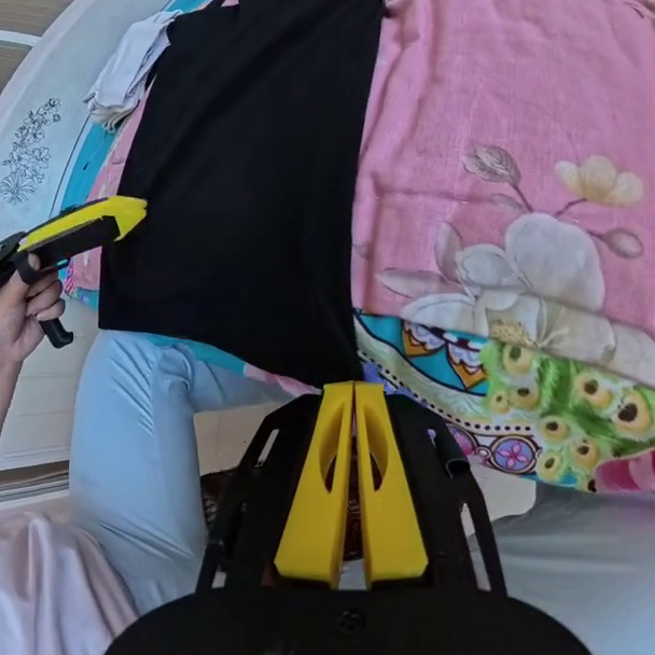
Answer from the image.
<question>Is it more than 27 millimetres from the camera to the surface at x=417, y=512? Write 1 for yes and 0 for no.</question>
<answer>1</answer>
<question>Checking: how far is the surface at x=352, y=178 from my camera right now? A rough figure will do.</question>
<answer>About 16 centimetres from the camera.</answer>
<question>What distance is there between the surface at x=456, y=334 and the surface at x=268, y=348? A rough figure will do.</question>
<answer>Approximately 13 centimetres.</answer>
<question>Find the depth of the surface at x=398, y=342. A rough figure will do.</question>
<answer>Roughly 16 centimetres.</answer>
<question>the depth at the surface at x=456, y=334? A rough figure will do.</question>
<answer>The camera is 14 centimetres from the surface at x=456, y=334.</answer>
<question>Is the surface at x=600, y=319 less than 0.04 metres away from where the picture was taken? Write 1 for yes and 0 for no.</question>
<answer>0</answer>
